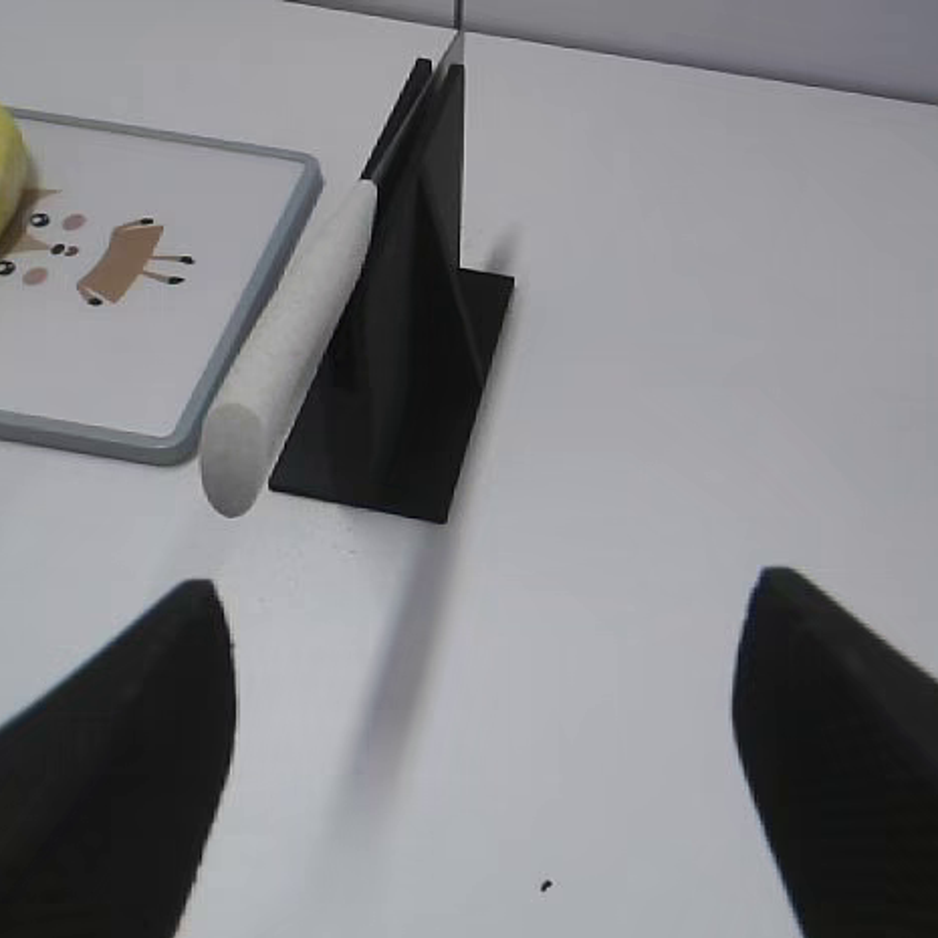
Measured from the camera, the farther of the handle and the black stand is the black stand.
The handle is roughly 2.0 centimetres across.
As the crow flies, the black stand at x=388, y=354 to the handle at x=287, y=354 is 11.4 centimetres.
